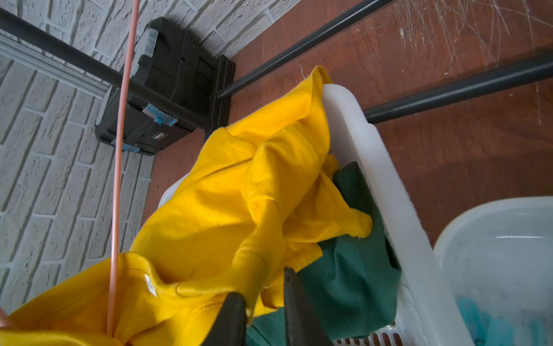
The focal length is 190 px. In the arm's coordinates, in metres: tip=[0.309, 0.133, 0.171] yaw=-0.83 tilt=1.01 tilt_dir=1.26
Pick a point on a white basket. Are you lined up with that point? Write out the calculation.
White basket: pixel (429, 321)
Where the gripper would land, going straight down: (336, 268)
Error right in the picture ≈ 0.057 m
Error up in the picture ≈ -0.019 m
Picture right, in the arm's axes = (cos(yaw), sin(yaw)) = (cos(-0.83), sin(-0.83)) = (0.675, -0.738)
Picture up, in the arm's axes = (-sin(yaw), cos(yaw)) = (0.738, 0.675)
Move = error right · picture right + error up · picture up = 0.057 · (0.675, -0.738) + (-0.019) · (0.738, 0.675) = (0.024, -0.055) m
Goal = tip + move = (0.309, 0.133) + (0.024, -0.055) = (0.333, 0.078) m
Length of the move = √(0.024² + (-0.055)²) = 0.060 m
Lined up (within 0.02 m)? 0.060 ≥ 0.02, so no
